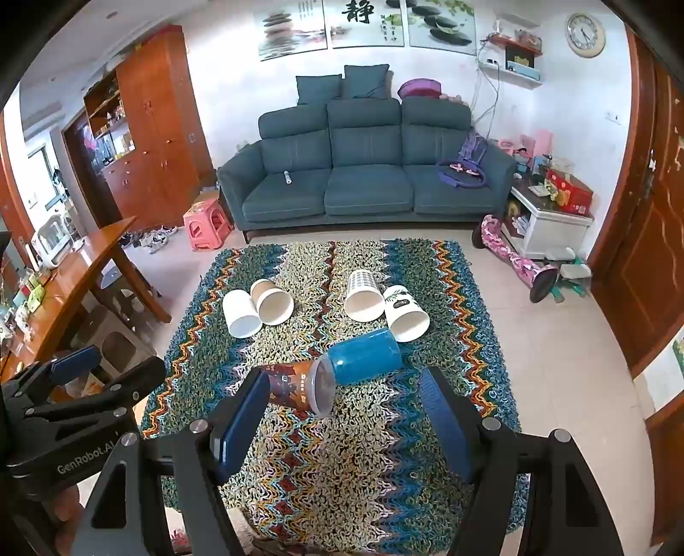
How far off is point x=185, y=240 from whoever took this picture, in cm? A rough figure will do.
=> Somewhere near 208 centimetres.
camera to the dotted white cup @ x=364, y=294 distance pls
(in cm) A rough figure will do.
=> It's about 44 centimetres away.
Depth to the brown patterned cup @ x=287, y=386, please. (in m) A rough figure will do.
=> About 0.33 metres from the camera.
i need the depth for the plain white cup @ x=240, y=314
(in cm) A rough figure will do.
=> About 44 centimetres.
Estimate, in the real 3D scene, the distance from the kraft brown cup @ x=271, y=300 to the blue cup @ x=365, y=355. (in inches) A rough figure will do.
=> My estimate is 8 inches.
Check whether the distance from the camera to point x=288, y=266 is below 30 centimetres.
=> no
